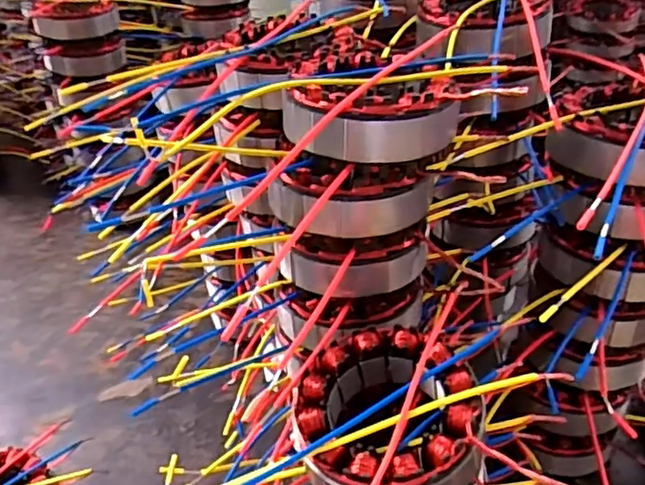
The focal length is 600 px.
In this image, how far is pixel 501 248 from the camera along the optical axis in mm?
491

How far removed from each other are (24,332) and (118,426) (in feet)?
0.605

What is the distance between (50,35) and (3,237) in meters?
0.286

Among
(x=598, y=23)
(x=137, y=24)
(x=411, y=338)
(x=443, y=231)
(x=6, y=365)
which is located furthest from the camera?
(x=137, y=24)

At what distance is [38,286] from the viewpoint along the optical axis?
69.4cm

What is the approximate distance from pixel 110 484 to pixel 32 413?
11.6 cm

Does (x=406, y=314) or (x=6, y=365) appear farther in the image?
(x=6, y=365)

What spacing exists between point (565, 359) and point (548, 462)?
7.7cm

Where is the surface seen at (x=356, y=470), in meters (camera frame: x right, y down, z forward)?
(0.014, 0.095, 0.251)

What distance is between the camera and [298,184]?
29.5 centimetres

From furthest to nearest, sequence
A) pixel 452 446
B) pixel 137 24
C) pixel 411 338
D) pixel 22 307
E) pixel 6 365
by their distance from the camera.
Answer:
pixel 137 24
pixel 22 307
pixel 6 365
pixel 411 338
pixel 452 446

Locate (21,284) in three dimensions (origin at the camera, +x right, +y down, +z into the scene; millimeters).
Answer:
(-347, 49, 692)

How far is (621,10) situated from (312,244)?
2.251 feet

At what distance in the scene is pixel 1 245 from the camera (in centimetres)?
76.6

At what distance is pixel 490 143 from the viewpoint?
0.314 metres

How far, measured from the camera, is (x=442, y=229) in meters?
0.487

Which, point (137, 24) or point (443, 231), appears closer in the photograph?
point (443, 231)

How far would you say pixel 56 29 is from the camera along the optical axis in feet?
2.097

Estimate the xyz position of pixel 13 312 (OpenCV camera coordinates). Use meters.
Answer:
(-0.330, 0.075, 0.641)

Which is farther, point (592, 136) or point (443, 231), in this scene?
point (443, 231)

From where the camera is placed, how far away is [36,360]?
1.888 feet

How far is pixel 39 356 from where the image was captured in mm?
582

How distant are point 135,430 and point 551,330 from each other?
1.108ft
